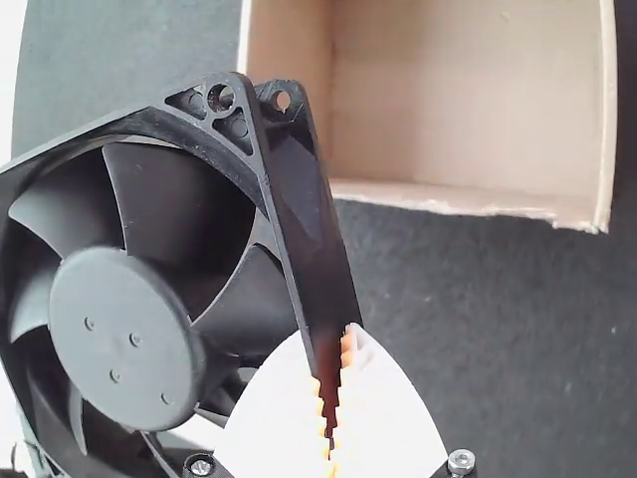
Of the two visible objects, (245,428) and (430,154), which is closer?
(245,428)

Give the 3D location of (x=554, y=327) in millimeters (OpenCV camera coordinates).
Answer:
(130, 43, 284)

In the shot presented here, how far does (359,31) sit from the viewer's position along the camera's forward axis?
30.9cm

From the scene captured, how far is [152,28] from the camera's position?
391mm

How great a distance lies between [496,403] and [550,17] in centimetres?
23.0

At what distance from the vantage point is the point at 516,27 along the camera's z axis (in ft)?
0.871

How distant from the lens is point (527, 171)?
0.910ft

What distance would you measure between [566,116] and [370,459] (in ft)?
0.751

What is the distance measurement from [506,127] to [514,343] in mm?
122

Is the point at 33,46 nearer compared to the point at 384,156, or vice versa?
the point at 384,156

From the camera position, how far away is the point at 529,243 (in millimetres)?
286

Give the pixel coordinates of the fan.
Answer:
[149,298]

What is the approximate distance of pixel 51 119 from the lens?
47.2 cm

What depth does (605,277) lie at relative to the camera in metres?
0.266

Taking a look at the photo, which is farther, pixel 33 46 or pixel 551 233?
pixel 33 46

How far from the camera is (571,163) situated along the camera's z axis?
26.3 cm

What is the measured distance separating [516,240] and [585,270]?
0.045 meters

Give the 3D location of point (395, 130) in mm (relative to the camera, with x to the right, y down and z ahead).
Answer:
(40, -69, 310)
